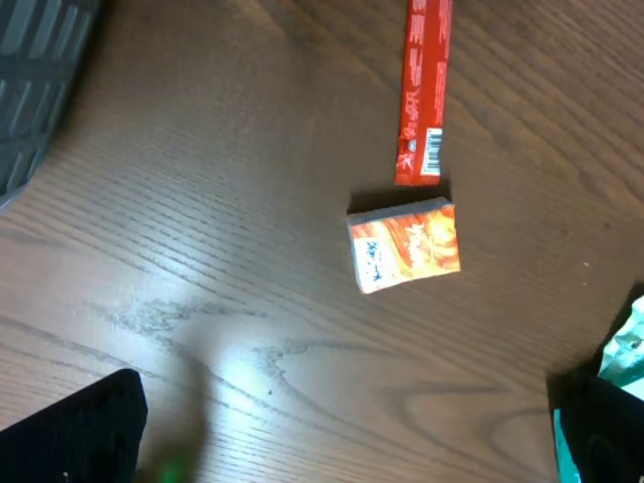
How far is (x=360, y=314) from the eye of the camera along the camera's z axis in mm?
338

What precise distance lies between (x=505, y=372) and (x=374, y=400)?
117mm

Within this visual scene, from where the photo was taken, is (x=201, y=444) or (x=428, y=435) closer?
(x=201, y=444)

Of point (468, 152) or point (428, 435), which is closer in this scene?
point (468, 152)

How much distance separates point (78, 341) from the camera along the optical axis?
319mm

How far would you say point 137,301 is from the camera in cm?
31.6

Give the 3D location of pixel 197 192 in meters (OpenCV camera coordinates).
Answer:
(-0.083, -0.033, 0.300)

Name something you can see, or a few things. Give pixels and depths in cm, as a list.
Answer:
- slim red snack stick (423, 81): 28.7 cm
- small orange cardboard box (405, 247): 29.4 cm

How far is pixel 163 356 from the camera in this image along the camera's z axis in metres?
0.330

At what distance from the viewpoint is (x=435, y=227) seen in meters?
0.293

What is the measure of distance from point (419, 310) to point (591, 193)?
0.544ft

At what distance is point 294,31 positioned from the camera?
278mm

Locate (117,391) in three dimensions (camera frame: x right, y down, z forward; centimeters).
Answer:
(-4.2, 3.1, 9.2)

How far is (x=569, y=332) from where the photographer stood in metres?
0.366

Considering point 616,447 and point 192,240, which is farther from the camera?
point 192,240

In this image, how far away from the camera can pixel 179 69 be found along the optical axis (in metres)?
0.277

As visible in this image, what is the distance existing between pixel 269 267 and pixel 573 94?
0.846ft

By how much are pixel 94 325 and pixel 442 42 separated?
30.8cm
